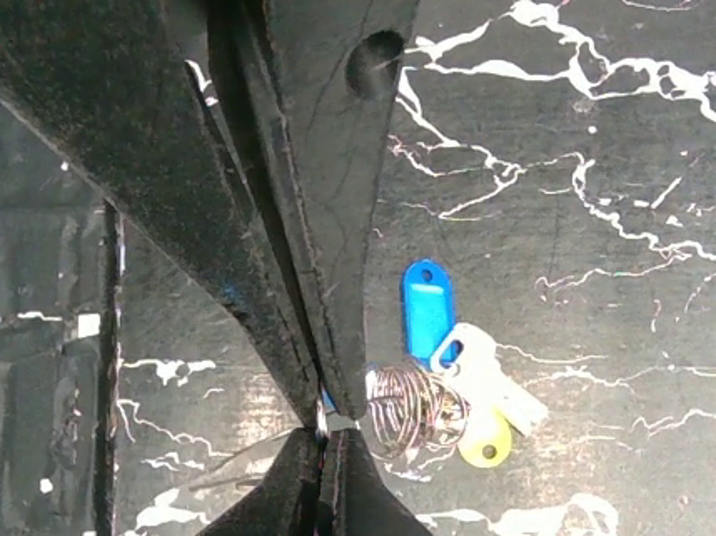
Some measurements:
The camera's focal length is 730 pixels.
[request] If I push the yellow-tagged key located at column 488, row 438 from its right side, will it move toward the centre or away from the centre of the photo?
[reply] Toward the centre
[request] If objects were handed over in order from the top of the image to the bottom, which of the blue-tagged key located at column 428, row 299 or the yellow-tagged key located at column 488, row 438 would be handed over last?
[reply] The yellow-tagged key
